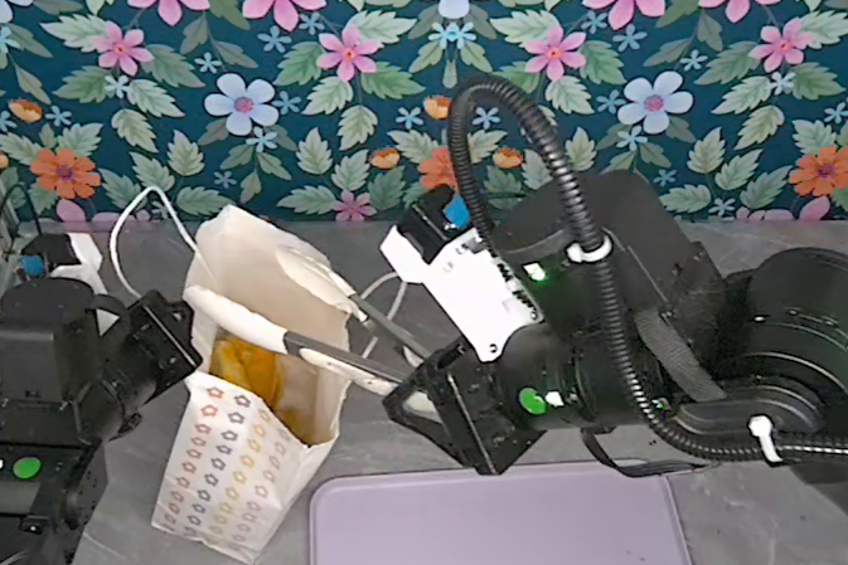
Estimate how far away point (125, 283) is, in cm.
73.4
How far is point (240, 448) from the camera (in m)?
0.79
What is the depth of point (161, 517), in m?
0.90
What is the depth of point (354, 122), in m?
1.14
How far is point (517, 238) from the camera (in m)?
0.41
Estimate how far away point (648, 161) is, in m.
1.20
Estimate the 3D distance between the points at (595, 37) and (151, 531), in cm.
72.6
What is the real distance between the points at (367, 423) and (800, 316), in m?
0.71
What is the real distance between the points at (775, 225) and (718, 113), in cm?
20.3
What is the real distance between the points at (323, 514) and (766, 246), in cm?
68.6
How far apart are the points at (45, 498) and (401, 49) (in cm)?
70.5
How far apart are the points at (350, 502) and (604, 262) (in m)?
0.66
